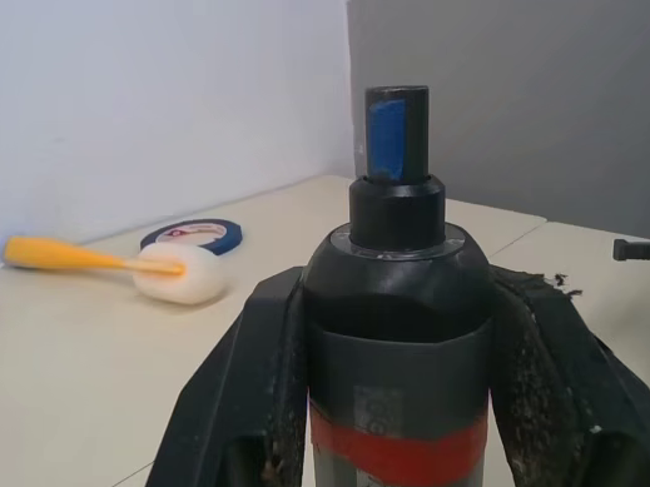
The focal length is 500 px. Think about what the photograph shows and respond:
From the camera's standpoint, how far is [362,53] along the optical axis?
2.648 feet

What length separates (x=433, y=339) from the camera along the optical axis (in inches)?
2.93

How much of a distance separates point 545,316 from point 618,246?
27.4 cm

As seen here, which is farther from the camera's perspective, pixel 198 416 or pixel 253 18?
pixel 253 18

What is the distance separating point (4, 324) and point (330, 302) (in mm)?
446

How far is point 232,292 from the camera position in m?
0.451

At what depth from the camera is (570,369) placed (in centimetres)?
6.1

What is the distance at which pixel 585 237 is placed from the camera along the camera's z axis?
523mm

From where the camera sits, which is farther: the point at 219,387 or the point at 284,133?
the point at 284,133

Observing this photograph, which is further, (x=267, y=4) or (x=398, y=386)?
(x=267, y=4)

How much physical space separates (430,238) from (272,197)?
0.681 metres

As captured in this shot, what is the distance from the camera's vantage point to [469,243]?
8.3cm

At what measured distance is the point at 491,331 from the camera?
8.1 cm

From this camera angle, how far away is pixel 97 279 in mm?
499

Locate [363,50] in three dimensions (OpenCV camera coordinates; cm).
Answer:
(6.4, -31.7, 80.4)

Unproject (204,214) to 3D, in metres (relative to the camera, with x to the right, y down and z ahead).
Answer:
(-0.163, -0.039, 0.684)

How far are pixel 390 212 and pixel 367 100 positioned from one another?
18 millimetres

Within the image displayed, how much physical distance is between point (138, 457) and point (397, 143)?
0.263 m

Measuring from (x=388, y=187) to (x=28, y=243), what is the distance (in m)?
0.551

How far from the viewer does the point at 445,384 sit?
0.077 m

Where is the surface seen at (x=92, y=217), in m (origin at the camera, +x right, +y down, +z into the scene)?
(-0.277, -0.032, 0.603)
